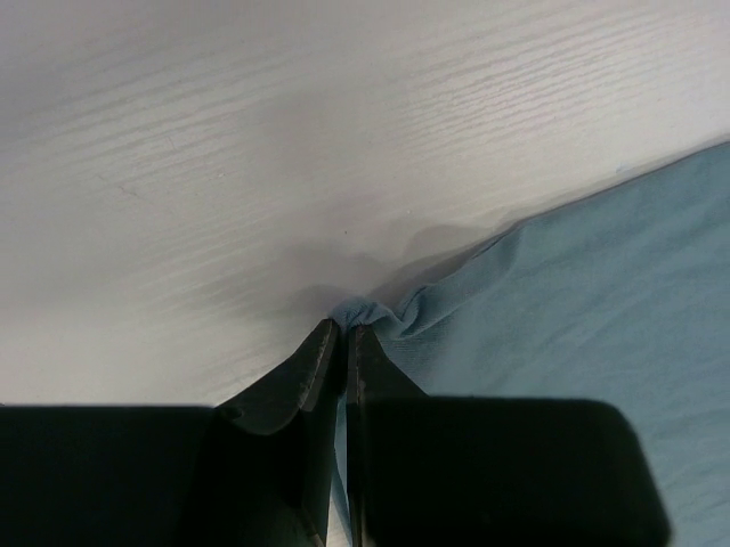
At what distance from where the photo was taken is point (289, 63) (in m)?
0.132

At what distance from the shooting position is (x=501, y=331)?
0.564 ft

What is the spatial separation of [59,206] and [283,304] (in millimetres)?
75

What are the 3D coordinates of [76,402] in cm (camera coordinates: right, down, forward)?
(-10.0, 4.3, 15.5)

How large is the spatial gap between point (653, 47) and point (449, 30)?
0.236 ft

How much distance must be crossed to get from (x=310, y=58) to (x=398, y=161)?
0.041 metres

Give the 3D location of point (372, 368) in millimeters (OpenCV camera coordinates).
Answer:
(3, 20, 100)

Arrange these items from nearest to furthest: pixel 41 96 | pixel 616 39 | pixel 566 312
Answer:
pixel 41 96
pixel 616 39
pixel 566 312

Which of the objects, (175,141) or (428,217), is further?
(428,217)

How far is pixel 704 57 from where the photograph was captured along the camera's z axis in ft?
0.499

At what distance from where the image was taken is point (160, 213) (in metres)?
0.139

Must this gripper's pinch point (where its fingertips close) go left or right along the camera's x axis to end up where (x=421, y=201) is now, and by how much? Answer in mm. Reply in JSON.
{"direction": "right", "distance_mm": 26}

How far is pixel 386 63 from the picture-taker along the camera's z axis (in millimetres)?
136

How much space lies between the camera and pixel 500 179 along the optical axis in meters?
0.154

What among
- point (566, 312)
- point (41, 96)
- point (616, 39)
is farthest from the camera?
point (566, 312)

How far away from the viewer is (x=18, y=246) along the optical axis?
0.136 m

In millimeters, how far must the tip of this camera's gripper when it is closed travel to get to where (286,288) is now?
25

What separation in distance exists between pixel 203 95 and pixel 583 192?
0.133m

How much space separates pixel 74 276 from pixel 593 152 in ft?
0.591

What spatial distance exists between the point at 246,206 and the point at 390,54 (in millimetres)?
65

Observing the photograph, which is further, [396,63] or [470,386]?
[470,386]

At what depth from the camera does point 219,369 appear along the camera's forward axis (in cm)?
16.0

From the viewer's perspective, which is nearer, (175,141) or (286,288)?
(175,141)

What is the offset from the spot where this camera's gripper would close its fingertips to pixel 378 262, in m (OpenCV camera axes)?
(0.012, -0.023, 0.007)

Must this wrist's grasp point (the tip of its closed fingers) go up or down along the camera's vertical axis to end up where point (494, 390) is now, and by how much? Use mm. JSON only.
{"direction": "down", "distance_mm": 28}

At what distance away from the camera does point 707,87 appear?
15.6cm

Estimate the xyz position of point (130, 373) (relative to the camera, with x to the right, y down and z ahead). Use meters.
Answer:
(-0.081, 0.033, 0.155)
